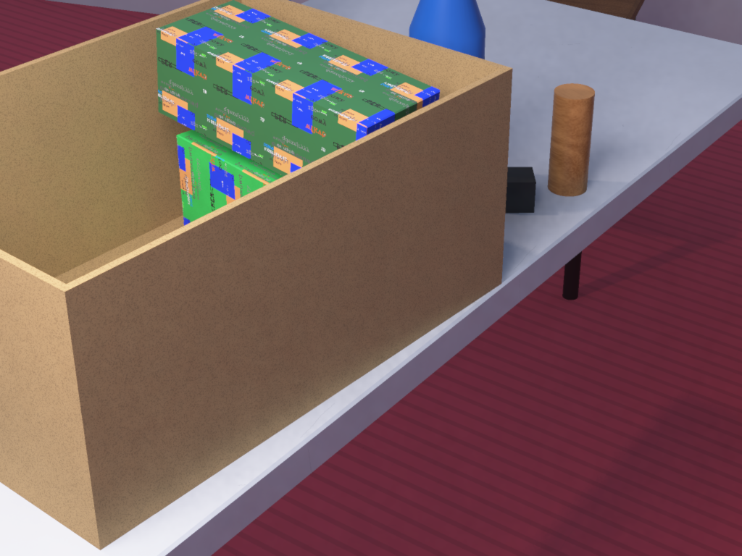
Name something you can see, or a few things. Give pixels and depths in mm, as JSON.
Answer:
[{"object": "box", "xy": [275, 87], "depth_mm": 925}, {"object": "block", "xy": [520, 190], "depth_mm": 1110}]

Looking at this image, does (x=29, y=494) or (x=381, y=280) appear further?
(x=381, y=280)

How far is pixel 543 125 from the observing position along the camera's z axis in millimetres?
1264

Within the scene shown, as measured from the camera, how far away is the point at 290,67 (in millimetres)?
946

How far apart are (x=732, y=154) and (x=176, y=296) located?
242.2 cm

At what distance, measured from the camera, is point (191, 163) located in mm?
1029

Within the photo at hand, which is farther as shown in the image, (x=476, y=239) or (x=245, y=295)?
(x=476, y=239)

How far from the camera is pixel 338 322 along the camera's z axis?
2.895 ft

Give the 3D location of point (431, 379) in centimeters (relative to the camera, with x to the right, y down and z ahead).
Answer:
(9.9, 16.7, 227.7)

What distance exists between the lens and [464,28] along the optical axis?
1.07 m

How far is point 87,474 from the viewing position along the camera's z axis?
0.75 m

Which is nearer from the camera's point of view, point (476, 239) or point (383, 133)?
point (383, 133)

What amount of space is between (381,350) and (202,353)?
0.17m

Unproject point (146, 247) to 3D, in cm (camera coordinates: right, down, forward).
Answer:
(-11.8, -1.6, 73.0)

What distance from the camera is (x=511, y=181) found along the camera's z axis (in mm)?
1108

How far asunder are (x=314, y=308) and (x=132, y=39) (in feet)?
0.93

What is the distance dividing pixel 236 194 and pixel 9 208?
0.521 feet

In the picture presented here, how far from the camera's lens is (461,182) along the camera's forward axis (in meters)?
0.94
